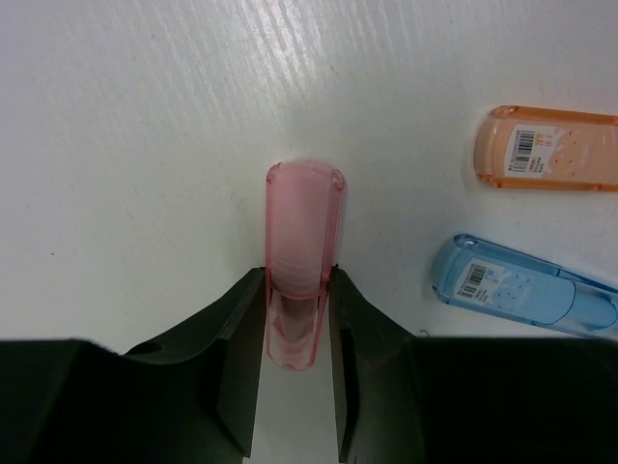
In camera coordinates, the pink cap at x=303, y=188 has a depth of 13cm.
